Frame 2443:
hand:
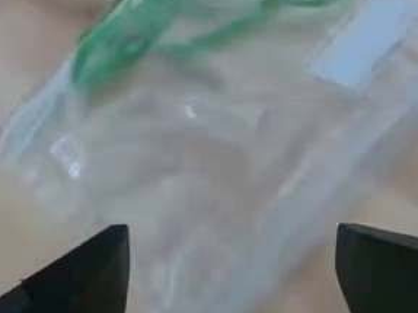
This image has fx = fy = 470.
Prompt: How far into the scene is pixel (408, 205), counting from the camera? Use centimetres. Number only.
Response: 14.6

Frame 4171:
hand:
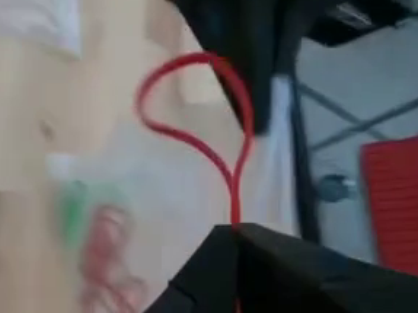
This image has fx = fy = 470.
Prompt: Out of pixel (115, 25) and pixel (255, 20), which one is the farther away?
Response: pixel (115, 25)

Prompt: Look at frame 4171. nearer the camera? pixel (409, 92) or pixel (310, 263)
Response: pixel (310, 263)

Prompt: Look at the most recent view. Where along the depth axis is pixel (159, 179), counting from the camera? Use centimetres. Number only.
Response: 43.2

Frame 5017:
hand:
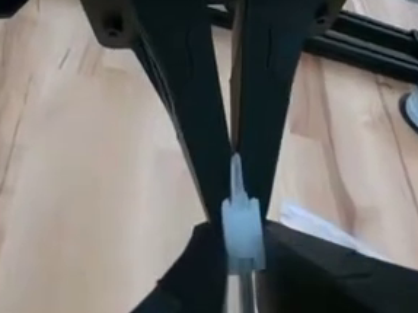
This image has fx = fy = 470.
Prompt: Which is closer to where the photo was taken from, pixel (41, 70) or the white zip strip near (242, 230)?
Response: white zip strip near (242, 230)

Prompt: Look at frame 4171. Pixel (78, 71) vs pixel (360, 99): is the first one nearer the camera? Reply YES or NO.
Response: YES

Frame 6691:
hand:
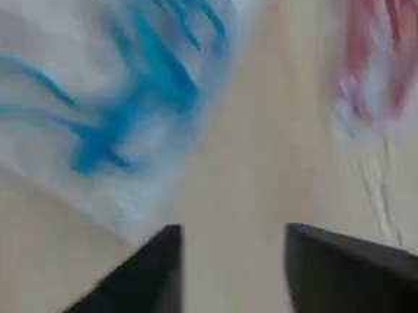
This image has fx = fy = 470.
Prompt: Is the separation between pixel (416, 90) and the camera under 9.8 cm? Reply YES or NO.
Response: NO

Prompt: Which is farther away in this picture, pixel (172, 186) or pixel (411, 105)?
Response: pixel (411, 105)

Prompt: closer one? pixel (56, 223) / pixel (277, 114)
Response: pixel (56, 223)

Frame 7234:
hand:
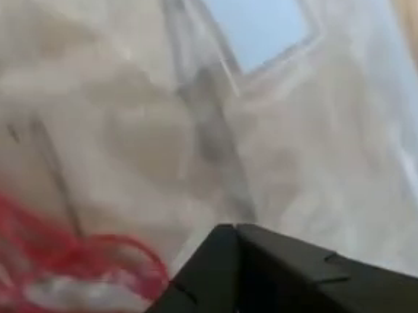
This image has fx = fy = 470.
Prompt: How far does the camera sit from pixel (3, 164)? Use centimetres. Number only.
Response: 10.7

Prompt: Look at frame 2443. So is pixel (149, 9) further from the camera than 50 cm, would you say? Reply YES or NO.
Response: NO

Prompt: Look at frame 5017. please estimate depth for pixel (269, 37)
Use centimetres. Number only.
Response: 10.9

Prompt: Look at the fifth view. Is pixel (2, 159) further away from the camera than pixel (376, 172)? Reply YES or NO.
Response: NO

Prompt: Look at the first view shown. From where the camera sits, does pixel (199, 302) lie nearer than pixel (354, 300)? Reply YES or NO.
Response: NO

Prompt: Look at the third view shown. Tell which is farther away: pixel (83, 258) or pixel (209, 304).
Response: pixel (83, 258)

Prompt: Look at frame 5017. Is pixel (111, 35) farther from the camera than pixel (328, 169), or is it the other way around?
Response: pixel (328, 169)

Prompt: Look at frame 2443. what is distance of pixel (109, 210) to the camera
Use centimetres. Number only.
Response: 18.4

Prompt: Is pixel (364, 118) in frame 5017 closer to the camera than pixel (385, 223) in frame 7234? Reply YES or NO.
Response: NO

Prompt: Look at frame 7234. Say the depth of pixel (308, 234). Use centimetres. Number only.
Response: 13.1

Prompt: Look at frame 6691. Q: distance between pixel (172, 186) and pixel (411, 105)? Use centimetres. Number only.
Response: 12.7

